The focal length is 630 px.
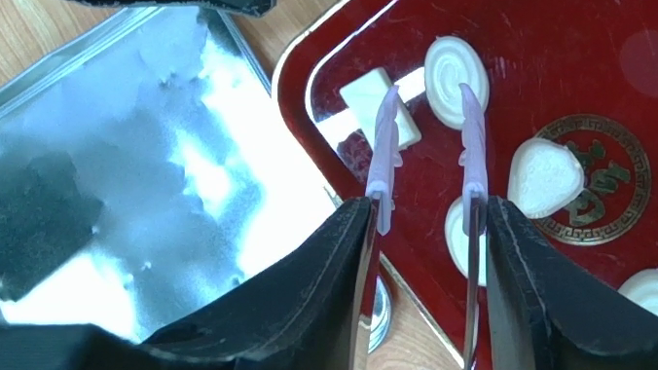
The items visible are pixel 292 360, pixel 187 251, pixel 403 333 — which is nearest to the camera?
pixel 292 360

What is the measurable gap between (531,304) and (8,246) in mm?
302

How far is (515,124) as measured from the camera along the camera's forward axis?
0.844 feet

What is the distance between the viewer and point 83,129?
310mm

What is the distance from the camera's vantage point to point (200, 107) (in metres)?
0.29

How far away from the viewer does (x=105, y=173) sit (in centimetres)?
30.9

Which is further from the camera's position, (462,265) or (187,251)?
(187,251)

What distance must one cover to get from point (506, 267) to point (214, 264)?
217 millimetres

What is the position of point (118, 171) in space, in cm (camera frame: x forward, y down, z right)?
(30.7, -0.7, -9.5)

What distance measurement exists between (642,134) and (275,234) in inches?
6.48

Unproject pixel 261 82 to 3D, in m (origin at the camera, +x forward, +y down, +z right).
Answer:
(0.286, -0.046, -0.029)

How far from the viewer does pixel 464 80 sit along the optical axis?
250mm

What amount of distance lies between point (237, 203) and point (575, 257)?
150 mm

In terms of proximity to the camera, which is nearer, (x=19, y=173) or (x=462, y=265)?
(x=462, y=265)

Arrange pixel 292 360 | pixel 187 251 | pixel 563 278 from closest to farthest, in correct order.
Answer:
pixel 292 360
pixel 563 278
pixel 187 251

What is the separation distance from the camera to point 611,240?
250 millimetres

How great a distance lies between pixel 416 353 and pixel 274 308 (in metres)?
0.21

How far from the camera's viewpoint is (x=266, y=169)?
28.9 cm

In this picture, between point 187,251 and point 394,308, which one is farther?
point 187,251

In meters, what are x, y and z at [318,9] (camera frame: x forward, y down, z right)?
(0.278, -0.078, -0.004)

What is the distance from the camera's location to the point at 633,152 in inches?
9.66

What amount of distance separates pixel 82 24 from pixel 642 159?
26.1 centimetres

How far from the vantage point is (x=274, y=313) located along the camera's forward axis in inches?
3.31
